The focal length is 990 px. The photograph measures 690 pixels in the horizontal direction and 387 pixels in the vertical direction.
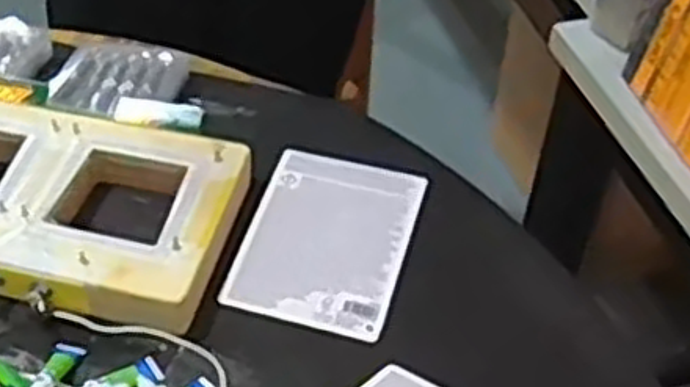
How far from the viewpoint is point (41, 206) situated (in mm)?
699

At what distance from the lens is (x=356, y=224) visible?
75.9 cm

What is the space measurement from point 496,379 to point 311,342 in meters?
0.12

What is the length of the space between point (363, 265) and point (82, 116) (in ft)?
0.82

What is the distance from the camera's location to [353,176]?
2.621 feet

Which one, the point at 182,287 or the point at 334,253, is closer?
the point at 182,287

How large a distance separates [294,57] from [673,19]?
0.41m

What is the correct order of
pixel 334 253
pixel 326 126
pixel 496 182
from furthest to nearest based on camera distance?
1. pixel 496 182
2. pixel 326 126
3. pixel 334 253

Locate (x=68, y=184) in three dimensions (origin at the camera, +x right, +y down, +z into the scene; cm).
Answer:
(-20.6, -0.8, 72.1)

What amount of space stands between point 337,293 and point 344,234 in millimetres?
60

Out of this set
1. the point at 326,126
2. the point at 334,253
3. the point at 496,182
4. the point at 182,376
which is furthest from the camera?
the point at 496,182

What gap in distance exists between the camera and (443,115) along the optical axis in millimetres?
1974

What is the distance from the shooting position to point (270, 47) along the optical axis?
1095 mm

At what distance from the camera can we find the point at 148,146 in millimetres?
758

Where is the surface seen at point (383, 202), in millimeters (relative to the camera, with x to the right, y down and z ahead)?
(27, 8, 776)

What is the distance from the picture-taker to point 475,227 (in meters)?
0.77

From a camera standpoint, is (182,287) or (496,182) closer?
(182,287)

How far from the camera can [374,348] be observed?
0.68m

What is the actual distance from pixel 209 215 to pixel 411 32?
1611 millimetres

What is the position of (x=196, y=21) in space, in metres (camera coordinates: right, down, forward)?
(-0.159, -0.184, 1.061)

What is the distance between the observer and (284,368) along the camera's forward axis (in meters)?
0.66

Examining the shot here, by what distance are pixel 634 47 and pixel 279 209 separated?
33.5cm
